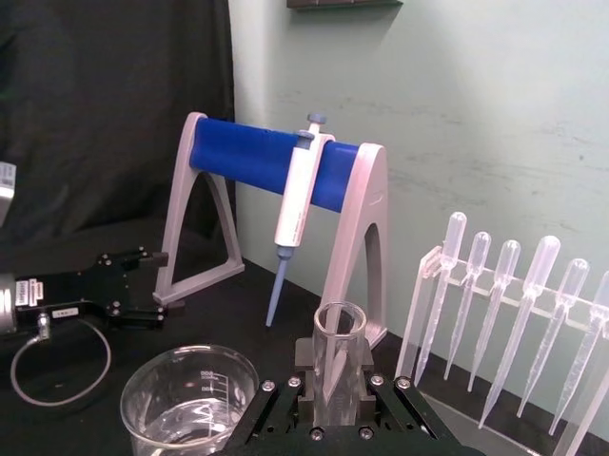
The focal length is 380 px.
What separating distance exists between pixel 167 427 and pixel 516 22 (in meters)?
0.730

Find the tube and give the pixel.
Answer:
(338, 337)

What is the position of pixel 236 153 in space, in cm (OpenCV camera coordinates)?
(-8.5, -9.6, 47.4)

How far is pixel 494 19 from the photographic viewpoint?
61.0 centimetres

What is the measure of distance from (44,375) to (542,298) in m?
0.513

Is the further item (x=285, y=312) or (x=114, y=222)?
(x=114, y=222)

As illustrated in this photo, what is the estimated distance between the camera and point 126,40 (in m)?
0.710

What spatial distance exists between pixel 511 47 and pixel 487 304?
1.552 feet

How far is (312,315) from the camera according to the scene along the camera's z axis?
1.906 feet

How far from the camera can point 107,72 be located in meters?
0.708

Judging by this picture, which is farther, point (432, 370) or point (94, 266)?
point (432, 370)

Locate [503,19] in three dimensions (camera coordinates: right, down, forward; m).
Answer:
(0.324, -0.340, 0.601)

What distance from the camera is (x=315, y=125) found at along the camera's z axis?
379mm

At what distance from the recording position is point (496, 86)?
0.636 meters

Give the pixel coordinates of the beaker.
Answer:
(190, 404)

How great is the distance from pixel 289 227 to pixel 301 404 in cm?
26.9

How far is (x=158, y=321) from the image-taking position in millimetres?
390

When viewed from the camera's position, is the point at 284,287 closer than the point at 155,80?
Yes

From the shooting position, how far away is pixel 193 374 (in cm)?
31.7
